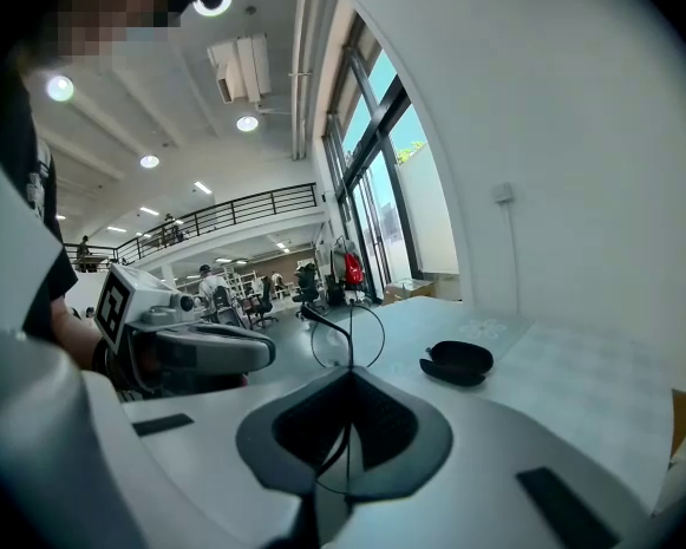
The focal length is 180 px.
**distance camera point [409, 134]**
~1.53 meters

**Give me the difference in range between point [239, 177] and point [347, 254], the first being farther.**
~0.99 meters

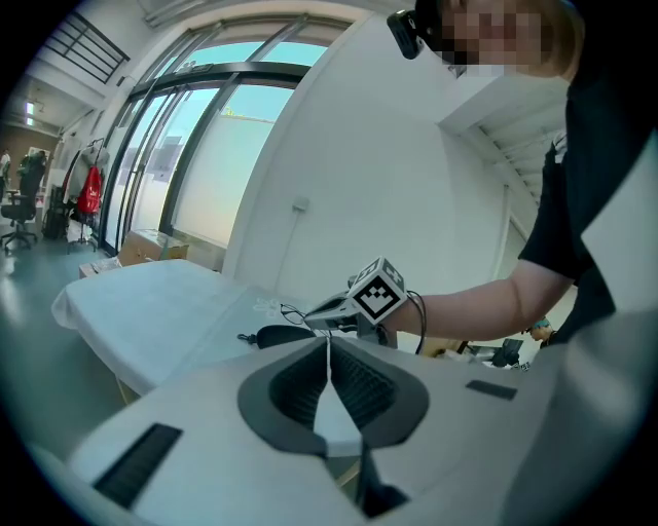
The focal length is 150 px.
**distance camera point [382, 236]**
~1.01 meters

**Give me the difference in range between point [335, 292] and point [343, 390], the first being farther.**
~0.95 meters

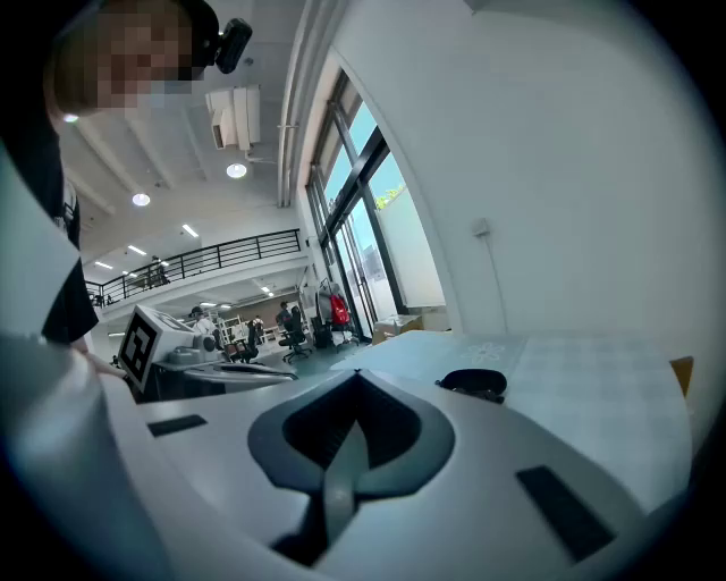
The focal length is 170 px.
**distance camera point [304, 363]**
~3.14 meters

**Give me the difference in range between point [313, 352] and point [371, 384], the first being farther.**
~3.65 meters

